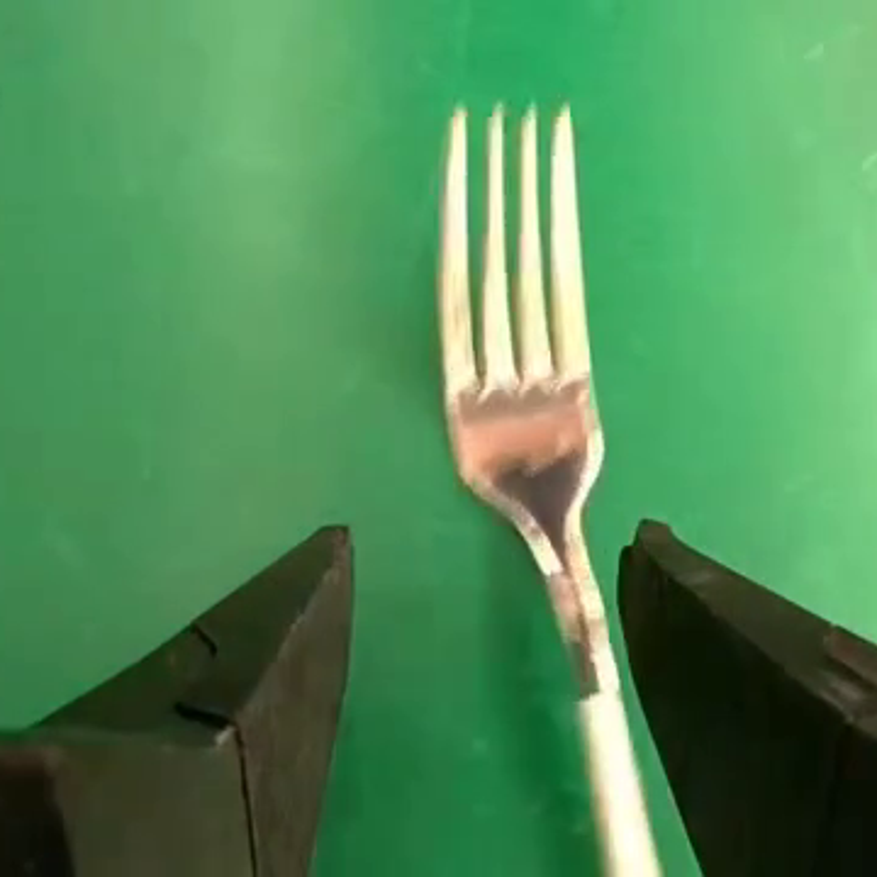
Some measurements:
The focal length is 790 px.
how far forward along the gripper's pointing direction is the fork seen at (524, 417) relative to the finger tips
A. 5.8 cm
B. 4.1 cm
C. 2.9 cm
C.

